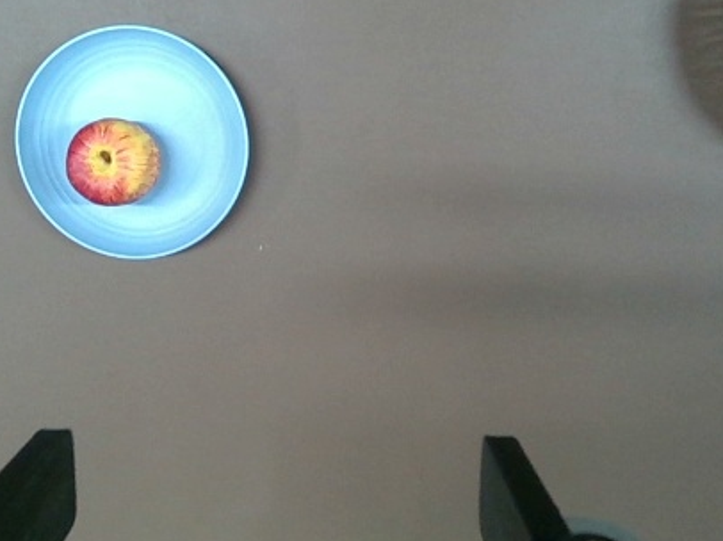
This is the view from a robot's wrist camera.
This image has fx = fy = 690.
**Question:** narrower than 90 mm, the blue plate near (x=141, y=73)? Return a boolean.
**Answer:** false

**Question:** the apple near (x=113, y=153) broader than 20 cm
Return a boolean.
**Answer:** false

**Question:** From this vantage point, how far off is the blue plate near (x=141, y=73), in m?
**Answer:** 0.595

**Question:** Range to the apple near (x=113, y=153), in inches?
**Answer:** 21.7

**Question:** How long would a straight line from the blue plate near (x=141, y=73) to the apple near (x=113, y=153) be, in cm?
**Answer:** 8.6

